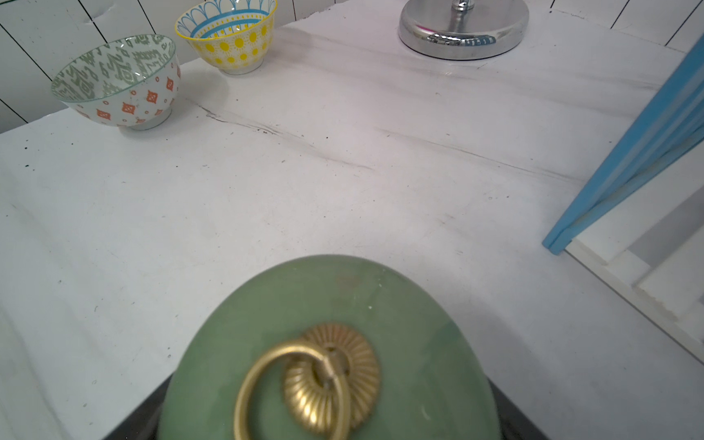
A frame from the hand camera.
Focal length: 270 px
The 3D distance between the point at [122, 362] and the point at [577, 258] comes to 11.4 inches.
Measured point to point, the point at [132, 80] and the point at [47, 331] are 10.6 inches apart.
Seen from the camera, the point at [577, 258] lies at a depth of 7.4 inches.
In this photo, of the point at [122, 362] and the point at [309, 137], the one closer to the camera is the point at [122, 362].
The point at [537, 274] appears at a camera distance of 7.3 inches.
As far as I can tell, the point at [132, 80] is 11.9 inches from the camera.
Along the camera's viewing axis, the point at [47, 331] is 6.6 inches out.
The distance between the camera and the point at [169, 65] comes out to 10.0 inches.
